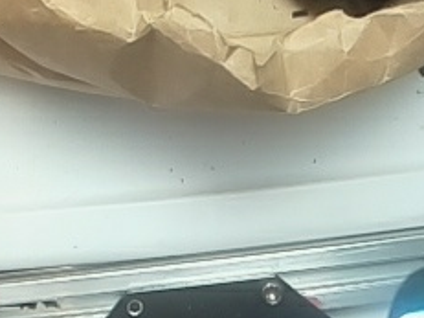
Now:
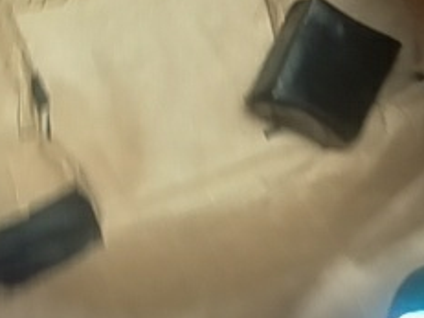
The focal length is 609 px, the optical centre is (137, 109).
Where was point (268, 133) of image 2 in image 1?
[296, 14]
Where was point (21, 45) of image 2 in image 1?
out of view
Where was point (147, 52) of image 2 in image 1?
out of view
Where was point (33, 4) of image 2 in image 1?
out of view
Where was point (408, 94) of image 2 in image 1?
out of view
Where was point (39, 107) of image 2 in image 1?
out of view
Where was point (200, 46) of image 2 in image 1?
out of view
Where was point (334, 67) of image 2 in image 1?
out of view
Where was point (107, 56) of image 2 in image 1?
out of view
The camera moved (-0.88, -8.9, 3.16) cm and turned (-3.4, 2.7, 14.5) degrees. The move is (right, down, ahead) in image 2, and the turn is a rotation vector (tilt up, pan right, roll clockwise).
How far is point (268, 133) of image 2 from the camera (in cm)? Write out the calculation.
Match in image 1: (296, 14)
Lens distortion: small
Without the rotation = (296, 14) rotated by (3.4, -2.7, -14.5) degrees = (234, -55)
Shift in y = -55 - 133 = -188 px
Pixels from centre = -55 - 109 = -164 px
Depth = (focal length · move down - pixels from centre · move ahead) / shift = (609 · (-8.9) - (-164) · 3.16) / (-188) = (-5420.1 - (-518.24)) / (-188) = -4901.86 / (-188) = 26.1 cm
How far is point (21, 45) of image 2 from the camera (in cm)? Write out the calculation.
Match in image 1: out of view, so can't triangulate
Depth by eye ≈ 25.3 cm
